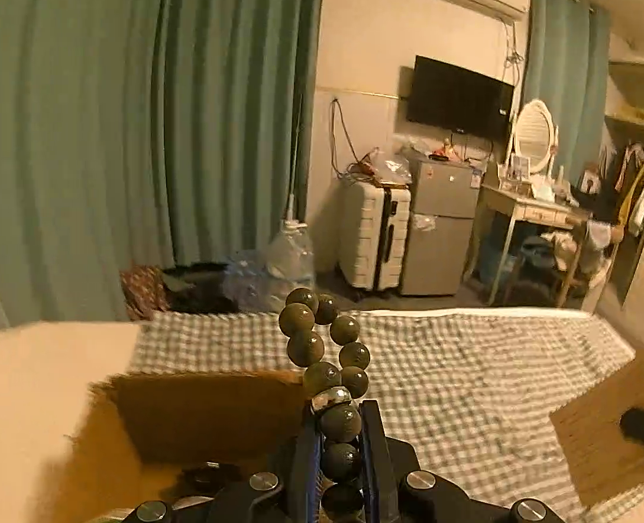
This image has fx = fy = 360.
* **larger camera distance the spot at pixel 473,227 or the spot at pixel 255,522:** The spot at pixel 473,227
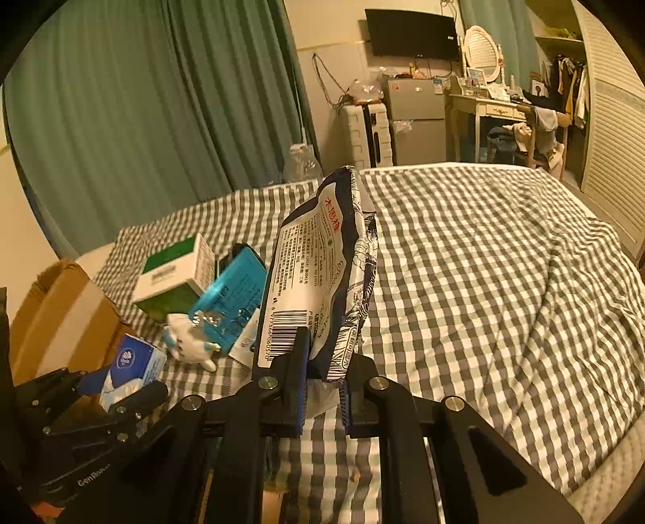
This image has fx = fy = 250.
* **larger camera distance the spot at pixel 115,290 or the spot at pixel 371,332:** The spot at pixel 115,290
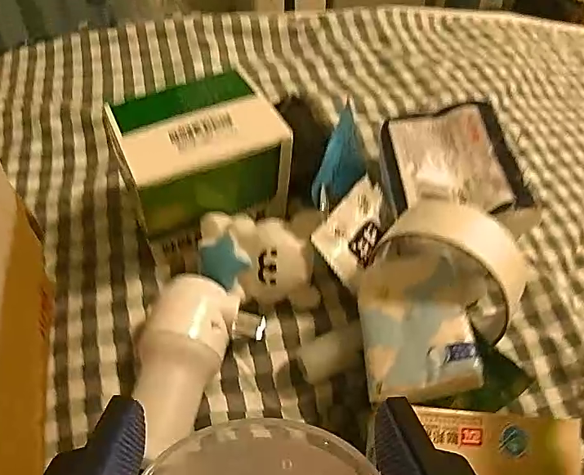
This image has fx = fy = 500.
* **larger camera distance the spot at pixel 168,345 or the spot at pixel 238,65:** The spot at pixel 238,65
